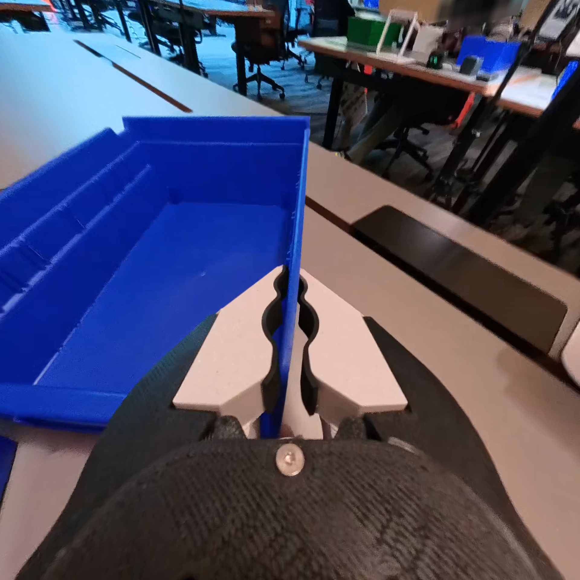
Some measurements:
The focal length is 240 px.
**depth check: the spot at pixel (2, 445) beyond the spot at pixel (90, 91)? True or false?**
false

**What is the distance between the spot at pixel (2, 445) and the spot at pixel (42, 106), measured point to point? Report lengths in inches. Tell me briefly.**
About 25.1 inches.

**Which sits further from the lens, the spot at pixel (42, 106) or the spot at pixel (574, 402)? Answer in a sentence.**
The spot at pixel (42, 106) is the more distant one.

**How far away does the spot at pixel (562, 191) sit from the point where this was shot? Report lengths in inches. Answer in a sentence.**
It's about 61.9 inches away.

**How much distance separates the camera from the spot at pixel (266, 73)? Report lengths in inches. Tell me briefly.**
153.2 inches from the camera.

**Estimate depth: the spot at pixel (507, 376). Report lengths in inches. Tell me briefly.**
Approximately 8.8 inches.

**If you measured straight from the spot at pixel (562, 191) to the spot at pixel (266, 73) with a ruler, what would you get? Report lengths in inches. Tell me briefly.**
approx 166.7 inches

